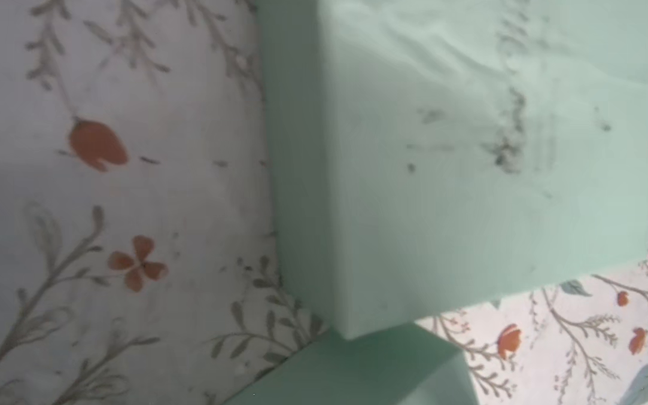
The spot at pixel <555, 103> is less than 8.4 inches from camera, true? yes
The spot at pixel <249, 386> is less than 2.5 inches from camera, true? no
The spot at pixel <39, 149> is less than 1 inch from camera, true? no
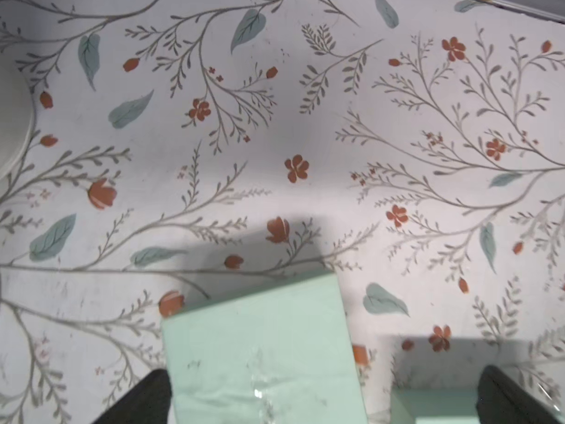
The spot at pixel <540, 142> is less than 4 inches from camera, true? no
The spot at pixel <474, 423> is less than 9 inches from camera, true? yes
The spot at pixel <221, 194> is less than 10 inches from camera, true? yes
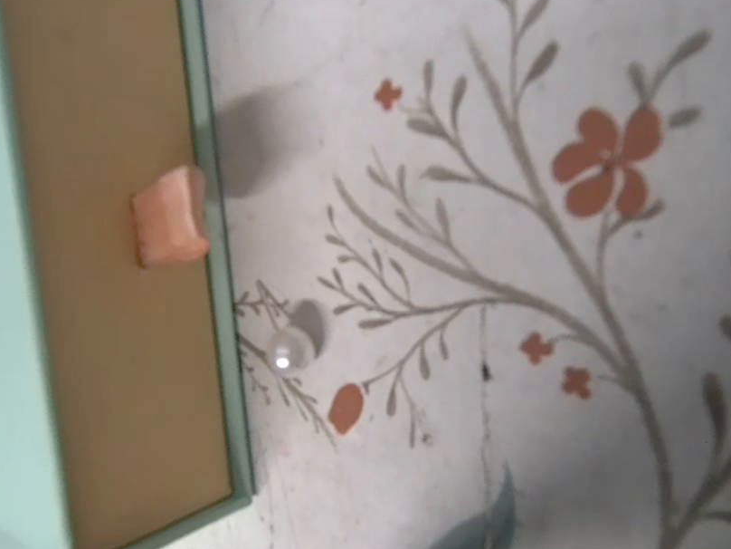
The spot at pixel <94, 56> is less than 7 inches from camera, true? yes
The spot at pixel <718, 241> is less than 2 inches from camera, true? no
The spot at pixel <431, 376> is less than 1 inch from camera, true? no
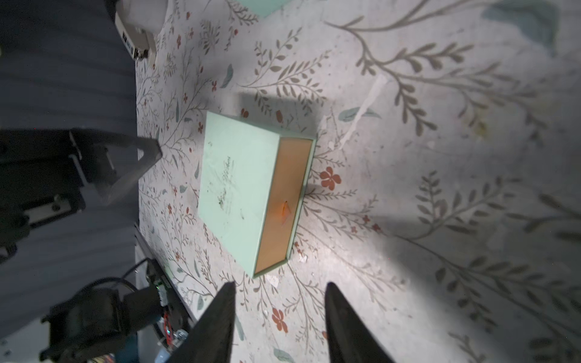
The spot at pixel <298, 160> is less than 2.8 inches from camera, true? no
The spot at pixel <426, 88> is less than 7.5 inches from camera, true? yes
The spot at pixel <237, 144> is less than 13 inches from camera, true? yes
